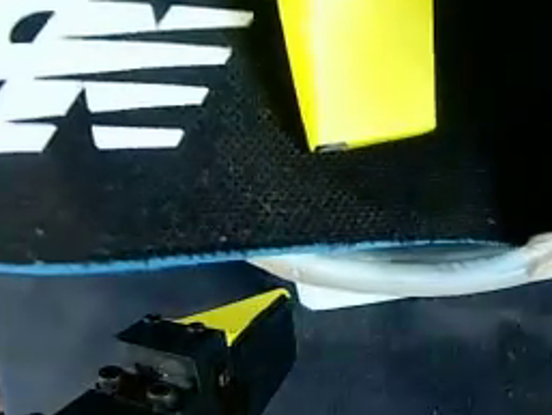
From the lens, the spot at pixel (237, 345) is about 0.09 meters away.
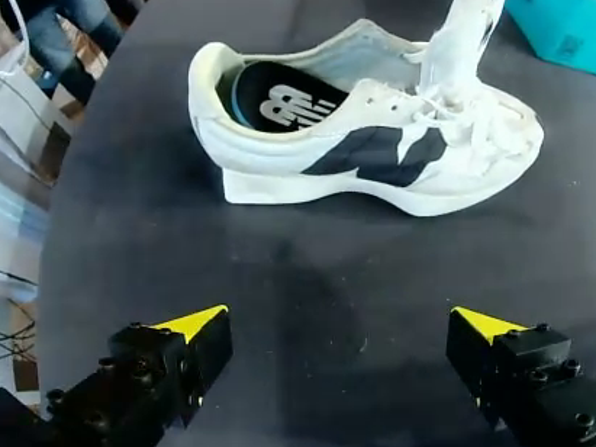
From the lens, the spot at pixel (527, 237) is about 0.21 meters away.
